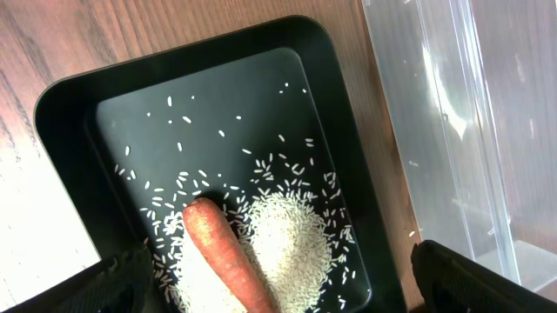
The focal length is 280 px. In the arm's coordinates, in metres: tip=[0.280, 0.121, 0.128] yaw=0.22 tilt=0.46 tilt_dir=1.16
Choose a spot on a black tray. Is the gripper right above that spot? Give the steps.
Black tray: at (223, 75)
Where the gripper would land: (231, 184)
Error right in the picture ≈ -0.006 m
Error up in the picture ≈ 0.084 m
Picture right, in the arm's axes = (cos(yaw), sin(yaw)) = (cos(0.22), sin(0.22)) = (0.976, 0.218)
Picture up, in the arm's axes = (-sin(yaw), cos(yaw)) = (-0.218, 0.976)
Move = error right * picture right + error up * picture up = -0.006 * (0.976, 0.218) + 0.084 * (-0.218, 0.976) = (-0.024, 0.081) m
Goal = tip + move = (0.280, 0.121) + (-0.024, 0.081) = (0.256, 0.202) m
Distance to move = sqrt((-0.024)^2 + 0.081^2) = 0.084 m
Lined up (within 0.02 m)? 0.084 >= 0.02, so no
